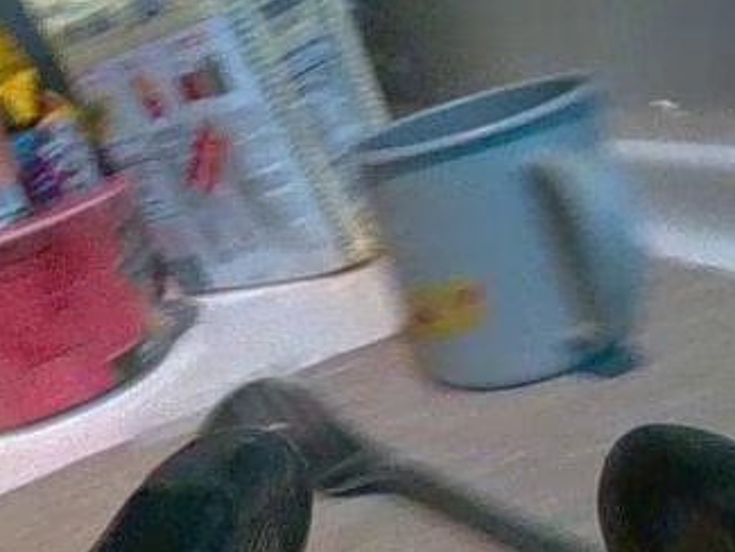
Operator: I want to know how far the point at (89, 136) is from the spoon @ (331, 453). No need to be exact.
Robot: 31 centimeters
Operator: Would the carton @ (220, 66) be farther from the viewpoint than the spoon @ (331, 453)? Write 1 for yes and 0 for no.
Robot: 1
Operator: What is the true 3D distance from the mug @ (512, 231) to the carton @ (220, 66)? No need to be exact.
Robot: 22 centimeters
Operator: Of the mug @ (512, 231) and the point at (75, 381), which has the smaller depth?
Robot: The mug @ (512, 231)
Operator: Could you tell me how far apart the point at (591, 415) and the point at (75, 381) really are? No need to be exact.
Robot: 24 centimeters
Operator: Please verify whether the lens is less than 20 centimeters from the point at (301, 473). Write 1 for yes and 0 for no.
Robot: 1
